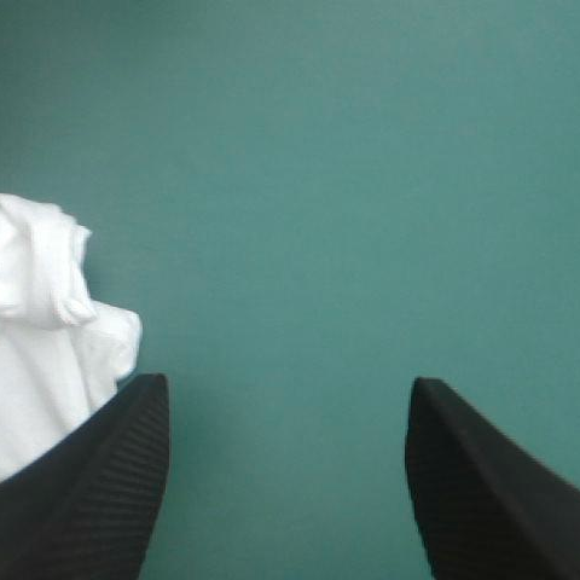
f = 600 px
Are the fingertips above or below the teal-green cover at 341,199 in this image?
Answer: below
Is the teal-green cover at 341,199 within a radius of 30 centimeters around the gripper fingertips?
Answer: yep
